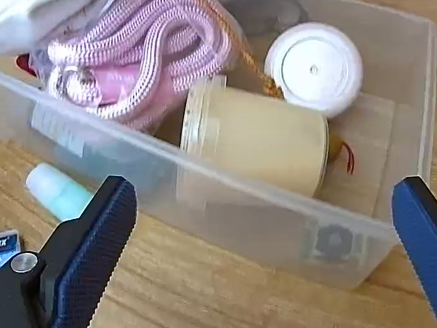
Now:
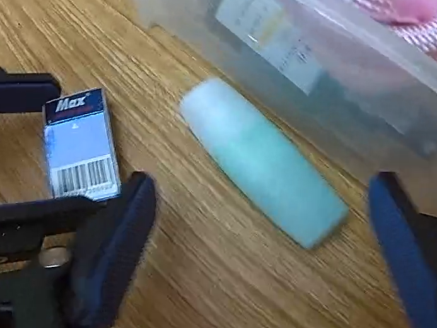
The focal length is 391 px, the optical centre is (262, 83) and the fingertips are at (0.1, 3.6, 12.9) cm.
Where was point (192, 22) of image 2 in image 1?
[26, 134]
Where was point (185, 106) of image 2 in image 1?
[27, 183]
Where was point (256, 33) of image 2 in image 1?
[51, 131]
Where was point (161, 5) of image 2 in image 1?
[9, 128]
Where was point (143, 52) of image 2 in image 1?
[6, 158]
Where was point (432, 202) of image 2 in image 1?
[172, 206]
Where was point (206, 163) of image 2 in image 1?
[45, 214]
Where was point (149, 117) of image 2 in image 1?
[13, 195]
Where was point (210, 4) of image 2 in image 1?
[28, 121]
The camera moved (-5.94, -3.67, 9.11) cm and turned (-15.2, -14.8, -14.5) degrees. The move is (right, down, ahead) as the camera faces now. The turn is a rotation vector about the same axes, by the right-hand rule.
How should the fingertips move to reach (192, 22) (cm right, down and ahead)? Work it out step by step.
Match in image 1: (26, 134)
Lens distortion: too large to triangulate
Estimated depth: about 14.7 cm
Right of the camera = (x - centre x) * depth / focal length = (192 - 262) * 14.7 / 391 = -2.6 cm
Down from the camera = (y - centre y) * depth / focal length = (22 - 83) * 14.7 / 391 = -2.3 cm
Offset = (right, down, depth) - fingertips = (-2.6, -2.3, 14.7) - (0.1, 3.6, 12.9) = (-2.7, -5.9, 1.8) cm
Between the fingers? no
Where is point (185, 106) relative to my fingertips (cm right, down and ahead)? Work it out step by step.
Match in image 1: (27, 183)
Lens distortion: too large to triangulate
Estimated depth: about 14.5 cm
Right of the camera = (x - centre x) * depth / focal length = (185 - 262) * 14.5 / 391 = -2.9 cm
Down from the camera = (y - centre y) * depth / focal length = (106 - 83) * 14.5 / 391 = 0.9 cm
Offset = (right, down, depth) - fingertips = (-2.9, 0.9, 14.5) - (0.1, 3.6, 12.9) = (-3.0, -2.7, 1.6) cm
Between the fingers? no
